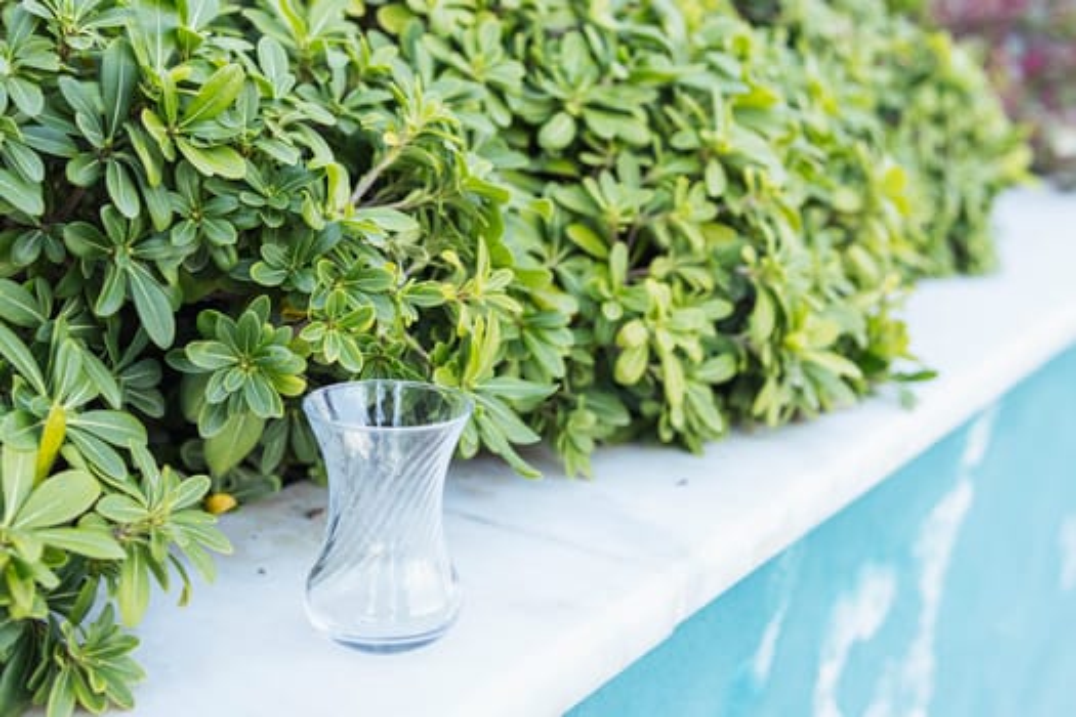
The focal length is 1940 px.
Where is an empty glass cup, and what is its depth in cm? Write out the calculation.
Pixel: (384, 513)
Opposite edges: (382, 650), (388, 382)
Span in pixels = √((388 − 382)² + (650 − 382)²) = 268 px
Actual span ≈ 9.6 cm
Depth = focal length × actual span ÷ span in pixels = 1940 × 9.6 ÷ 268 = 69.5 cm
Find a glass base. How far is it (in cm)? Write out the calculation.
Pixel: (392, 642)
Opposite edges: (333, 640), (451, 625)
Span in pixels = √((451 − 333)² + (640 − 625)²) = 119 px
Actual span ≈ 4.2 cm
Depth = focal length × actual span ÷ span in pixels = 1940 × 4.2 ÷ 119 = 68.5 cm
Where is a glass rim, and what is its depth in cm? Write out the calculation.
Pixel: (404, 384)
Opposite edges: (304, 404), (474, 404)
Span in pixels = 474 − 304 = 170 px
Actual span ≈ 6.2 cm
Depth = focal length × actual span ÷ span in pixels = 1940 × 6.2 ÷ 170 = 70.8 cm
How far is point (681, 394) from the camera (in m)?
0.885
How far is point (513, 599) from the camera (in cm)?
74.2
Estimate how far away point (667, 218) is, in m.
0.915
